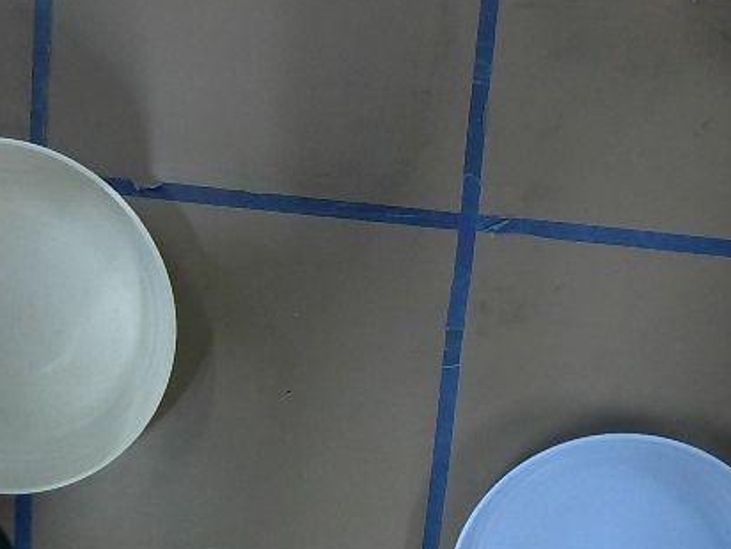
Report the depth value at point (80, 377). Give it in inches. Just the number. 19.5
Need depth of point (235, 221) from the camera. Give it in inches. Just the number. 18.8
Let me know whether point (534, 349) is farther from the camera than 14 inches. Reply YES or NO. YES
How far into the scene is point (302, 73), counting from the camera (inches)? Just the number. 18.2
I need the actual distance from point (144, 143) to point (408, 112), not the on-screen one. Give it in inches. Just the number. 5.9
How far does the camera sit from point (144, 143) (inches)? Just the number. 18.8
